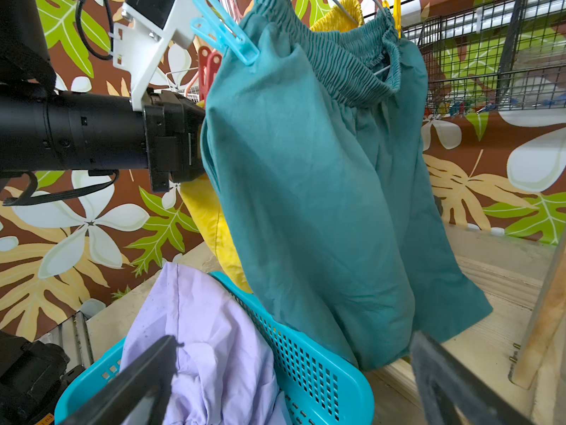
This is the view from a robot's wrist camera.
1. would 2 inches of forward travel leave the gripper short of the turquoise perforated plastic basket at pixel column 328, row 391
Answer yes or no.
Yes.
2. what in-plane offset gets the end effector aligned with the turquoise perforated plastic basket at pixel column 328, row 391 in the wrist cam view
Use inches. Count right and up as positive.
[1.6, -8.7]
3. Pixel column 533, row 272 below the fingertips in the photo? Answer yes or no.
No.
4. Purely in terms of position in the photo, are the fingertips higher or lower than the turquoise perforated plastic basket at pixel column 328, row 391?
Higher.
